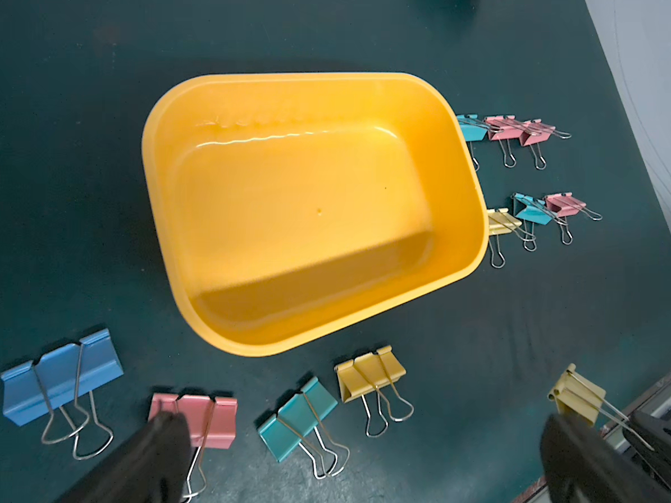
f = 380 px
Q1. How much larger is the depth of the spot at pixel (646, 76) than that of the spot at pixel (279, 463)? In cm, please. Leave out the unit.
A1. 28

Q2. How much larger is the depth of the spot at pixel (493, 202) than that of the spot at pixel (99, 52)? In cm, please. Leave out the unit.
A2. 13

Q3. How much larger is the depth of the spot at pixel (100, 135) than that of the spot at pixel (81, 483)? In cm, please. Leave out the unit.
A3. 18

